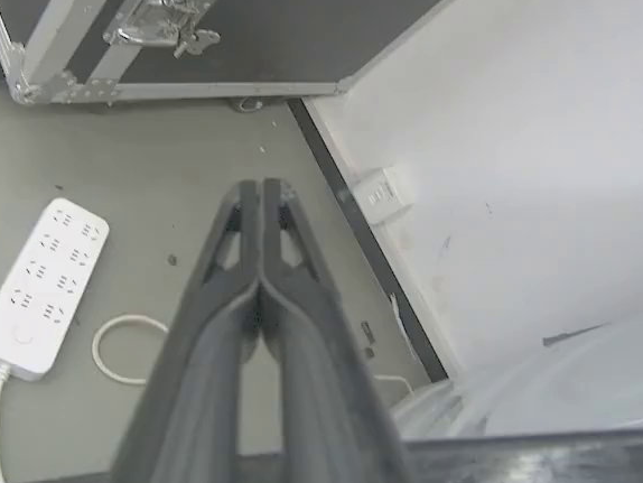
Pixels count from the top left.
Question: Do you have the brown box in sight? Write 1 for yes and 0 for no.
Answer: 0

